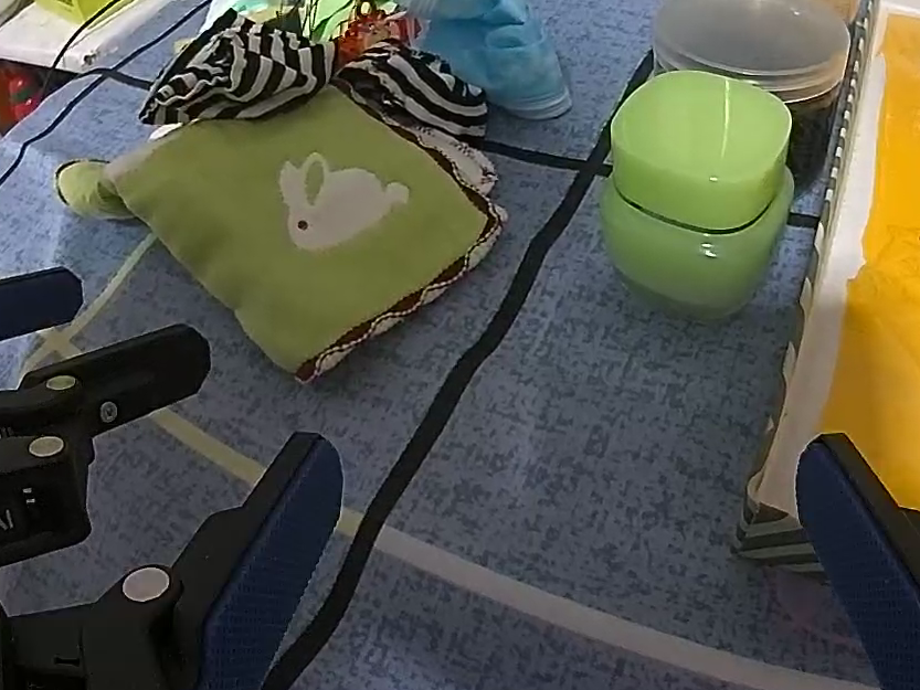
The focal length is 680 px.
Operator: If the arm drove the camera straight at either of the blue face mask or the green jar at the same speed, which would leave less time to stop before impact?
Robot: the green jar
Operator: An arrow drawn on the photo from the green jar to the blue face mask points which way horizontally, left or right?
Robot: left
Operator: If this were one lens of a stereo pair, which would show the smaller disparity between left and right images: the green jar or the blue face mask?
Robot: the blue face mask
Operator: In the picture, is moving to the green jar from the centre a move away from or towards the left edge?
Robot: away from
